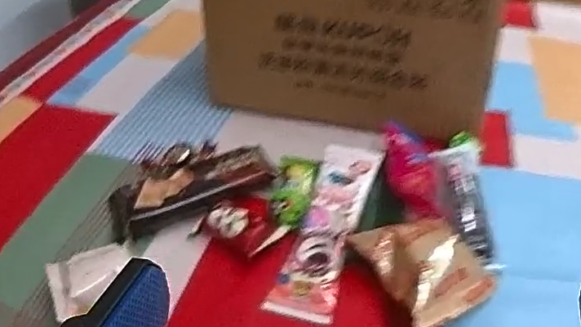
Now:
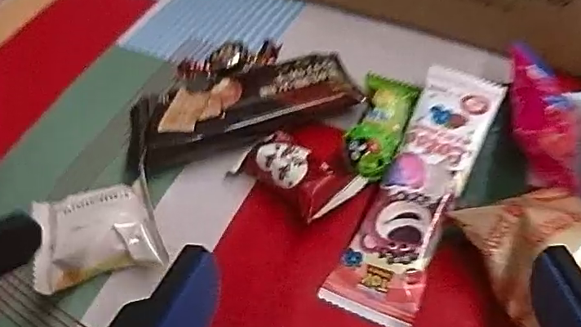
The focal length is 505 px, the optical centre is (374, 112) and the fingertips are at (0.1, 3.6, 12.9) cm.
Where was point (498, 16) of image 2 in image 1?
[374, 103]
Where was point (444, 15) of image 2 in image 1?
[334, 107]
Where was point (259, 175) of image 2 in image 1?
[213, 233]
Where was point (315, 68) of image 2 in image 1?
[244, 156]
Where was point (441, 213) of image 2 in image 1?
[343, 242]
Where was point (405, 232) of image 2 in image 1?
[318, 256]
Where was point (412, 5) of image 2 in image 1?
[311, 103]
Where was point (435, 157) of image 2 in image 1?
[334, 206]
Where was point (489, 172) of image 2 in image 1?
[377, 212]
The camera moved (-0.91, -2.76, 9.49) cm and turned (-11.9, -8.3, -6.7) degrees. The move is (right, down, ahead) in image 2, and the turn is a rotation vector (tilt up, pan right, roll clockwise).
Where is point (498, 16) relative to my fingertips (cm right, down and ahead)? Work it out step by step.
Same point in image 1: (374, 103)
Lens distortion: too large to triangulate
Depth by eye ≈ 28.2 cm
Right of the camera ≈ 7.2 cm
Down from the camera ≈ -5.5 cm
Offset = (right, down, depth) - fingertips = (7.2, -5.5, 28.2) - (0.1, 3.6, 12.9) = (7.1, -9.1, 15.3) cm
If I closed now, would that point be between the fingertips? no
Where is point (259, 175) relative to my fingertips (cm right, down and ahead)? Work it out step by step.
Same point in image 1: (213, 233)
Lens distortion: too large to triangulate
Depth by eye ≈ 22.2 cm
Right of the camera = (x - centre x) · depth / focal length = (259 - 374) · 22.2 / 505 = -5.1 cm
Down from the camera = (y - centre y) · depth / focal length = (175 - 112) · 22.2 / 505 = 2.8 cm
Offset = (right, down, depth) - fingertips = (-5.1, 2.8, 22.2) - (0.1, 3.6, 12.9) = (-5.2, -0.8, 9.3) cm
If I closed now, would that point be between the fingertips? no
